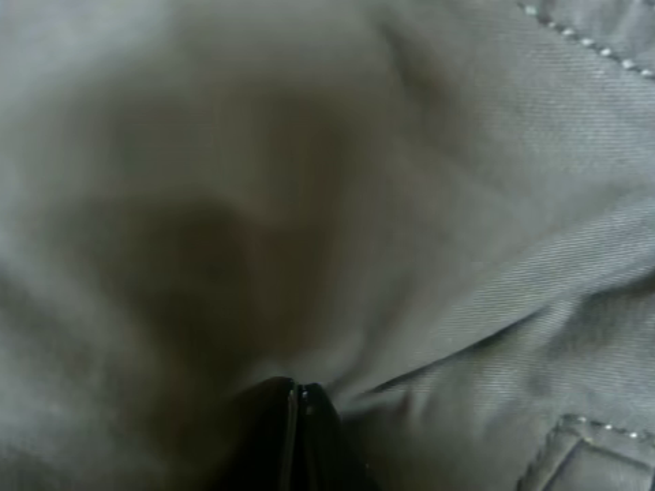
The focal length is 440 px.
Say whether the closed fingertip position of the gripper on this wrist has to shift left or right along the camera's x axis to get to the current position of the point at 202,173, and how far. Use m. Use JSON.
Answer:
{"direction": "left", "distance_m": 0.030}

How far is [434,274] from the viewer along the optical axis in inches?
4.30

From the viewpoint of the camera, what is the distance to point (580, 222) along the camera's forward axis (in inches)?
4.12

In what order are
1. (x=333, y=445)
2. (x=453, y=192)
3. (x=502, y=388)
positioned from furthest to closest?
1. (x=453, y=192)
2. (x=502, y=388)
3. (x=333, y=445)

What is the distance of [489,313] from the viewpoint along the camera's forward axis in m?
0.101

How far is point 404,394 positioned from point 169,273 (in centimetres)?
6.9

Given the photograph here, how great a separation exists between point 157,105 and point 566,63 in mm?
113

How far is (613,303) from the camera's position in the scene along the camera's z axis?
0.099 meters

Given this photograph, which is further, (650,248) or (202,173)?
(202,173)

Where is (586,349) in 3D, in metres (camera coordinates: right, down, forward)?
(0.054, 0.022, 0.095)

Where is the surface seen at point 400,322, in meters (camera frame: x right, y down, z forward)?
(0.017, 0.018, 0.107)

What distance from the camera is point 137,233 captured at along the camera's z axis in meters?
0.122

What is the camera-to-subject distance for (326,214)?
0.121m

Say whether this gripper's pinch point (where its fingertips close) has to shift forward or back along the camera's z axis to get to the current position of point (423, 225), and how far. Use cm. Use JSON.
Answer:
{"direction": "forward", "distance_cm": 2.0}

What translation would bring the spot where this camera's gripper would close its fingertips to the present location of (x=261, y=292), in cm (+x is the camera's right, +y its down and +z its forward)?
(-1.1, -2.1, 2.5)

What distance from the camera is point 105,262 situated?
0.119 m

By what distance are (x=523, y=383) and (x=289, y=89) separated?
9.8 cm

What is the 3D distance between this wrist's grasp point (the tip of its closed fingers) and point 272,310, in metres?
0.030

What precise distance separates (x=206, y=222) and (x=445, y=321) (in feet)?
0.225

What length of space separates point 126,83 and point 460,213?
0.107m

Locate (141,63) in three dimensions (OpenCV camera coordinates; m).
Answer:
(-0.059, -0.057, 0.135)

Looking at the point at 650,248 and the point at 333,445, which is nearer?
the point at 333,445

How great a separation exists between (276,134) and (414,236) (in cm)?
5.0

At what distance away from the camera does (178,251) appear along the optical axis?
12.2 centimetres

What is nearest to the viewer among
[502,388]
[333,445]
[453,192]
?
[333,445]

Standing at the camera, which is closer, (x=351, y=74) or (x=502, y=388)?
(x=502, y=388)

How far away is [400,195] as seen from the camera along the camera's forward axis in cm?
11.9
